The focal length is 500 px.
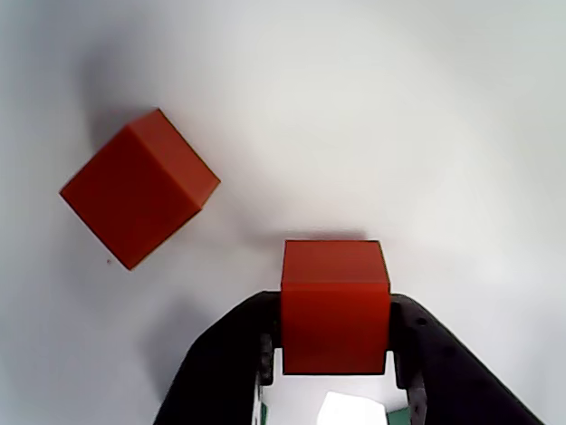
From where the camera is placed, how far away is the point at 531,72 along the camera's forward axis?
0.09 metres

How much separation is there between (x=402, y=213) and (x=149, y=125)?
0.06m

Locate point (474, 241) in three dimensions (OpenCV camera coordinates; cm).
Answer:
(4.4, 0.7, 10.7)

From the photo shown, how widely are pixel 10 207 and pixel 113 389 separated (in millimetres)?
61

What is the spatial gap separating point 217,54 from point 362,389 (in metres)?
0.09

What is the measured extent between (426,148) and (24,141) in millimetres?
98

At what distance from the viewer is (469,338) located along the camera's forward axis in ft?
0.38

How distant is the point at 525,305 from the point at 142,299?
0.319 ft

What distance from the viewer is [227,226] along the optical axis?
4.39 inches

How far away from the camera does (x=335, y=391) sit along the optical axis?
0.12m

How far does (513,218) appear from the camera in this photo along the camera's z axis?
10.5cm

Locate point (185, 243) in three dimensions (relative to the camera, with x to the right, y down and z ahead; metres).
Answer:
(-0.023, 0.007, 0.114)

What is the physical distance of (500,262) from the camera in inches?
4.27

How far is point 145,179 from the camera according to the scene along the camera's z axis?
8.7cm

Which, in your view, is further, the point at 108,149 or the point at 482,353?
the point at 482,353

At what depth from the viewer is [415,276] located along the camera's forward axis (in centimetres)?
11.1

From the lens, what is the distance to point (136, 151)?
86mm

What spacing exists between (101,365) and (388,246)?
3.44 inches

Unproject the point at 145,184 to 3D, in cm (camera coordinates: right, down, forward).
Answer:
(-2.5, -0.5, 8.7)
